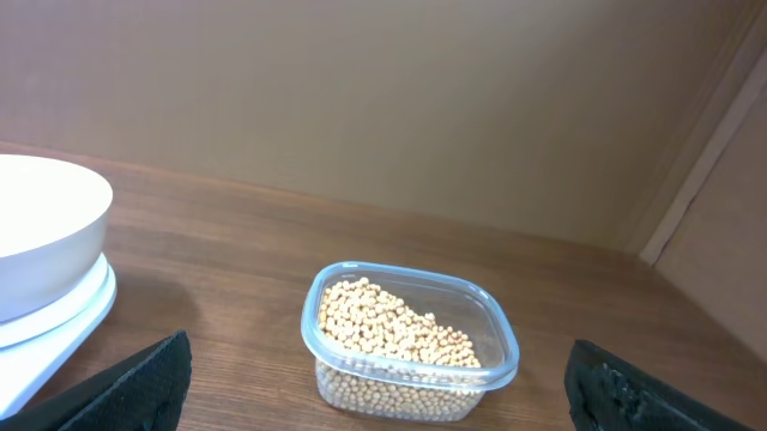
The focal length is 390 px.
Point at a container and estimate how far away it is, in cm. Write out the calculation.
Location: (414, 390)
Edges: (301, 329), (518, 360)
Apparent size = √((518 - 301)² + (360 - 329)²) = 219 px
Real size ≈ 15.3 cm
Distance from the camera = focal length · real size / apparent size = 390 · 15.3 / 219 = 27.2 cm
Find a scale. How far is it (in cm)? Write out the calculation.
Location: (41, 335)
Edges: (26, 313), (70, 354)
Apparent size = √((70 - 26)² + (354 - 313)²) = 60 px
Real size ≈ 3.9 cm
Distance from the camera = focal length · real size / apparent size = 390 · 3.9 / 60 = 25.4 cm
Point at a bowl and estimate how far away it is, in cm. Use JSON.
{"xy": [54, 192], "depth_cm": 33.1}
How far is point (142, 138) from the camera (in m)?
0.58
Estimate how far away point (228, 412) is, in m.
0.27
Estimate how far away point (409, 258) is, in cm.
51.6
